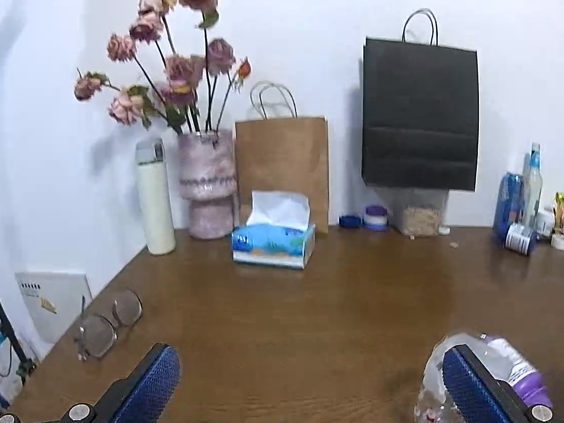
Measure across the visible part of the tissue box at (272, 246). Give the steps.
Actual span ≈ 7.1 cm
Edge pixels: (272, 265), (273, 225)
Span in pixels = √((273 − 272)² + (265 − 225)²) = 40 px
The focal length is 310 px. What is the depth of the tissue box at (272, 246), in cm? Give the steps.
Distance = focal length × actual span / span in pixels = 310 × 7.1 / 40 = 55.0 cm
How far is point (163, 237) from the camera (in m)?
0.59
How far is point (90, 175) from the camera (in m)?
0.70
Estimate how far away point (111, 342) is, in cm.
33.4
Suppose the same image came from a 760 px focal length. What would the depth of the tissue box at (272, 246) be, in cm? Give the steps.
Distance = focal length × actual span / span in pixels = 760 × 7.1 / 40 = 134.9 cm
